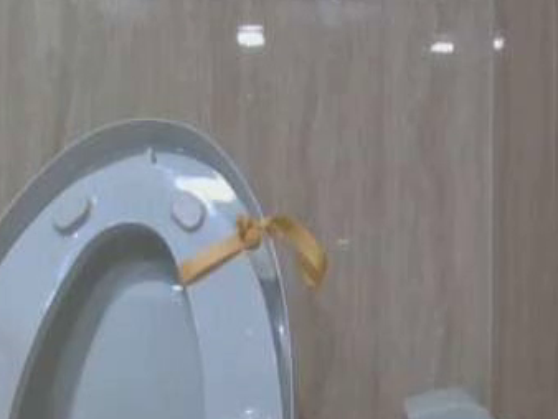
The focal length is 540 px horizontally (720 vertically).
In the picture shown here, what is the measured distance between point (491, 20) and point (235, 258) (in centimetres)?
55.1

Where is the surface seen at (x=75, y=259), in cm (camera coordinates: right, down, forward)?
(-22.0, 4.3, 60.9)

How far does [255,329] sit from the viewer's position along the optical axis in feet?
1.80

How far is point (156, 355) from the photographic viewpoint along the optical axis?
2.017 ft

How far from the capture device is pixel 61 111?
36.23 inches

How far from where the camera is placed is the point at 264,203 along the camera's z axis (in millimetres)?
868

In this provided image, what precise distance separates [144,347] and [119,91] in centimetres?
40.6

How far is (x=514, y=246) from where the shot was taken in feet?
2.29

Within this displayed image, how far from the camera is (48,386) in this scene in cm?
59.7

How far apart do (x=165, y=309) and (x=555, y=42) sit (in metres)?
0.50

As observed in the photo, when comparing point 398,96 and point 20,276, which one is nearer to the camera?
point 20,276

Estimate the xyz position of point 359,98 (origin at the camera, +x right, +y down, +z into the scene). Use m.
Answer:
(0.130, -0.134, 0.869)

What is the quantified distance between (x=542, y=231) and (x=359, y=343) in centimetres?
31.5

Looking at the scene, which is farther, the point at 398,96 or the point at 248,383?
the point at 398,96

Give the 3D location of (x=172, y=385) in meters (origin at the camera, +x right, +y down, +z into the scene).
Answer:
(-0.119, 0.148, 0.603)

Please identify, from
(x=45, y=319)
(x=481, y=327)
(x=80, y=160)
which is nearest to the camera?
(x=45, y=319)

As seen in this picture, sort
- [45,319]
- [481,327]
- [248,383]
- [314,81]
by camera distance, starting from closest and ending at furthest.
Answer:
[248,383], [45,319], [481,327], [314,81]

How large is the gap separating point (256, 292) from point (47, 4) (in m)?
0.60

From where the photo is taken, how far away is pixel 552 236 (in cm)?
56.1

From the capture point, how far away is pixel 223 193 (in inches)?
24.24

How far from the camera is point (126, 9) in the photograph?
0.93m

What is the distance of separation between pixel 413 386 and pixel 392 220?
0.20 metres

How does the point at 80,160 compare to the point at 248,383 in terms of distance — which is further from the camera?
the point at 80,160
